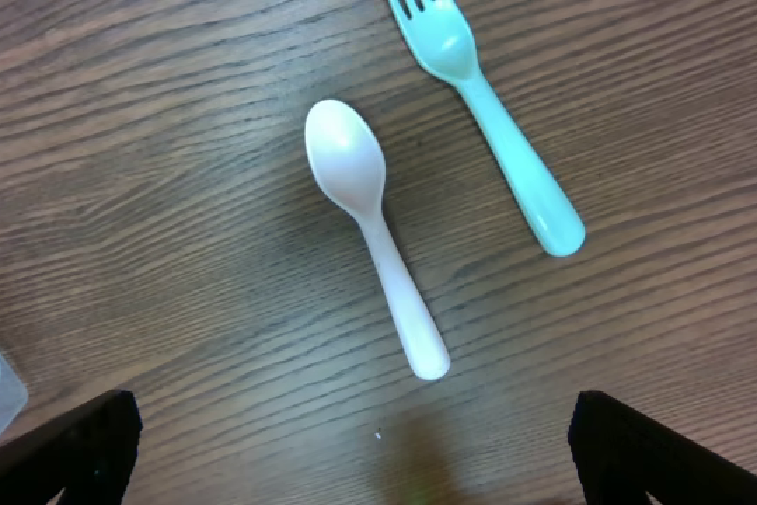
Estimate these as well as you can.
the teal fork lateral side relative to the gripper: right
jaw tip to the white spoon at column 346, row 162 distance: 0.13 m
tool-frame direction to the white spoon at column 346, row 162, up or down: up
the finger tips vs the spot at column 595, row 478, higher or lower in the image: higher
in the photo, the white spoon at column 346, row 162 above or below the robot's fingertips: above
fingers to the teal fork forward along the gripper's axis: 0.14 m
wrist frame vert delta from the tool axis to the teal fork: up by 0.08 m
